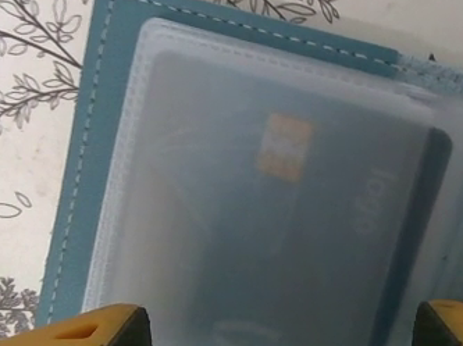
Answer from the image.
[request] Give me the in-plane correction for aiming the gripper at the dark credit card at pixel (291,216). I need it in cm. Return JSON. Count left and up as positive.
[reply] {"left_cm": -0.2, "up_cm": 1.2}
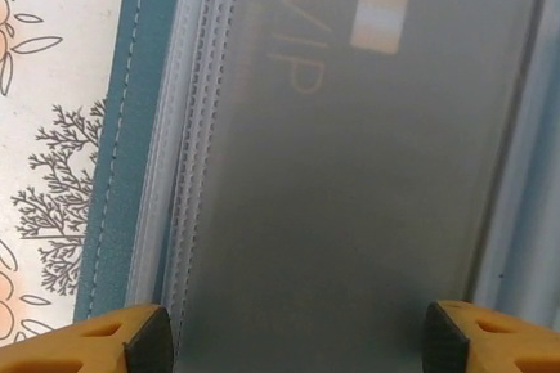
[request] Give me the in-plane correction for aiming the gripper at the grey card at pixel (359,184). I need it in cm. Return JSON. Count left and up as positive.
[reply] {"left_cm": -1.2, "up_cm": 2.3}
